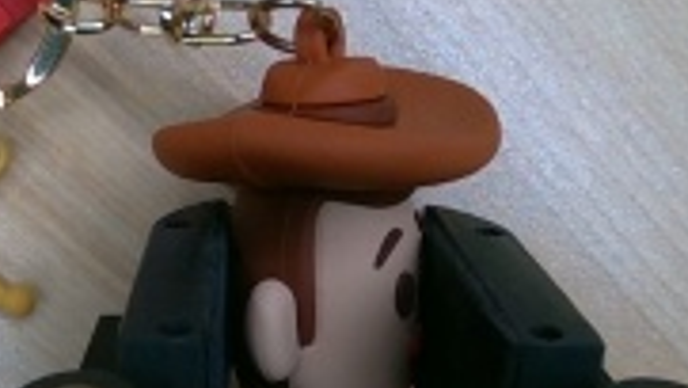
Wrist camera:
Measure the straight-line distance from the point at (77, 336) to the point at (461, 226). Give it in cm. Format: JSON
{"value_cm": 5.2}
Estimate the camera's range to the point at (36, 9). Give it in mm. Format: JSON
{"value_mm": 102}
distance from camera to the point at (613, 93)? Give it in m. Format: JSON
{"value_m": 0.130}
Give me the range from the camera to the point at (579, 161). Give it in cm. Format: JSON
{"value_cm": 12.8}
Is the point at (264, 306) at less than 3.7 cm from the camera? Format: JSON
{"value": false}
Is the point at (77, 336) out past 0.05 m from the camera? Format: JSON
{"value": true}
